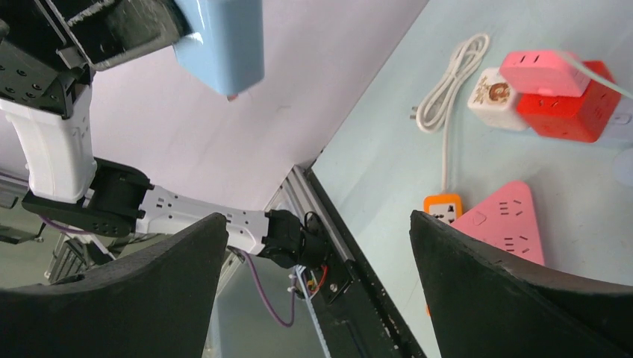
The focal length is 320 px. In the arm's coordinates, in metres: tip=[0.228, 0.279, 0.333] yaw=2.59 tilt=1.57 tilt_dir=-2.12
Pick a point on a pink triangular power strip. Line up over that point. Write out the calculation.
Pink triangular power strip: pixel (499, 221)
Where the gripper would land: (565, 330)
Gap right in the image ≈ -0.005 m
Gap up in the image ≈ 0.107 m
Image right, in the arm's axes = (cos(yaw), sin(yaw)) = (cos(2.59), sin(2.59)) = (-0.852, 0.524)
Image up, in the arm's axes = (-sin(yaw), cos(yaw)) = (-0.524, -0.852)
Move = gap right · image right + gap up · image up = -0.005 · (-0.852, 0.524) + 0.107 · (-0.524, -0.852) = (-0.052, -0.094) m
New position = tip + move = (0.228, 0.279) + (-0.052, -0.094) = (0.176, 0.185) m
Distance to move = √((-0.052)² + (-0.094)²) = 0.107 m
Lined up to begin with (within 0.02 m)? 0.107 ≥ 0.02, so no
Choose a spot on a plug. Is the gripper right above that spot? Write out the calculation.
Plug: pixel (493, 100)
Where the gripper would land: (565, 330)
Gap right in the image ≈ 0.054 m, after correcting for the viewing angle (in raw pixels, the point is left of the landing spot)
Gap up in the image ≈ 0.223 m
Image right, in the arm's axes = (cos(yaw), sin(yaw)) = (cos(2.59), sin(2.59)) = (-0.852, 0.524)
Image up, in the arm's axes = (-sin(yaw), cos(yaw)) = (-0.524, -0.852)
Move = gap right · image right + gap up · image up = 0.054 · (-0.852, 0.524) + 0.223 · (-0.524, -0.852) = (-0.163, -0.162) m
New position = tip + move = (0.228, 0.279) + (-0.163, -0.162) = (0.065, 0.117) m
Distance to move = √((-0.163)² + (-0.162)²) = 0.230 m
Lined up (within 0.02 m)? 0.230 ≥ 0.02, so no
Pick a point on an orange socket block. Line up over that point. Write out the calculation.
Orange socket block: pixel (570, 118)
Where the gripper would land: (565, 330)
Gap right in the image ≈ 0.102 m
Gap up in the image ≈ 0.153 m
Image right, in the arm's axes = (cos(yaw), sin(yaw)) = (cos(2.59), sin(2.59)) = (-0.852, 0.524)
Image up, in the arm's axes = (-sin(yaw), cos(yaw)) = (-0.524, -0.852)
Move = gap right · image right + gap up · image up = 0.102 · (-0.852, 0.524) + 0.153 · (-0.524, -0.852) = (-0.167, -0.077) m
New position = tip + move = (0.228, 0.279) + (-0.167, -0.077) = (0.061, 0.202) m
Distance to move = √((-0.167)² + (-0.077)²) = 0.184 m
Lined up to begin with (within 0.02 m)? 0.184 ≥ 0.02, so no
